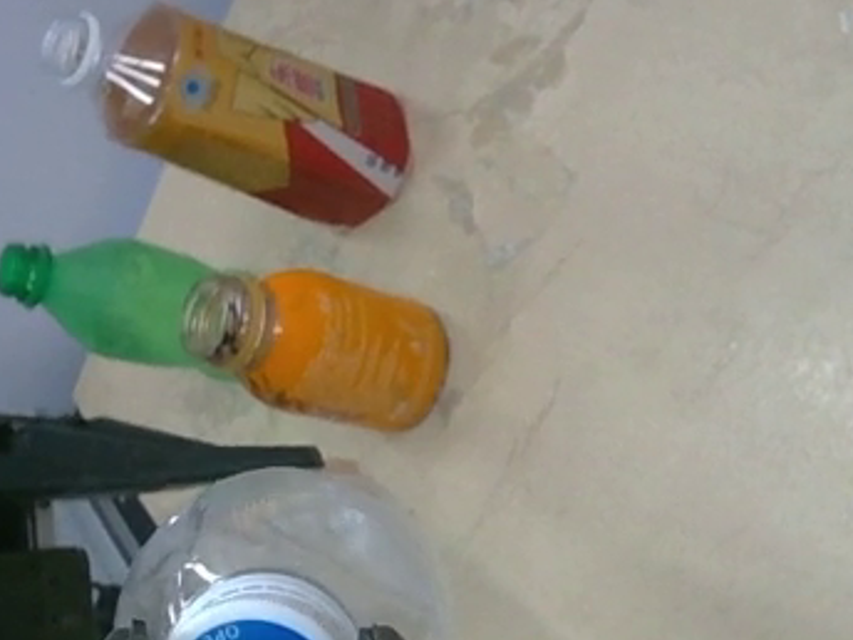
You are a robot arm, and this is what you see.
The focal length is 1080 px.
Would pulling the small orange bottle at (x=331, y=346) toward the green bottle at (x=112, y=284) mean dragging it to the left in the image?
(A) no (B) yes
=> (B)
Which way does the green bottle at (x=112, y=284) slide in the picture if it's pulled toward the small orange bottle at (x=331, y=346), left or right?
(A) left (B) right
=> (B)
